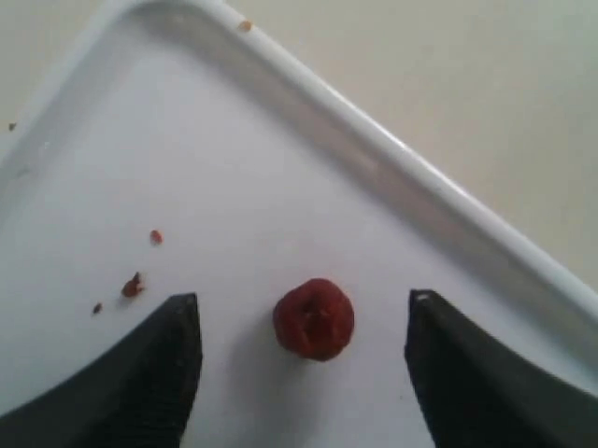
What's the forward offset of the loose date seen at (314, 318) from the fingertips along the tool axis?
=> The loose date seen at (314, 318): 1.4cm.
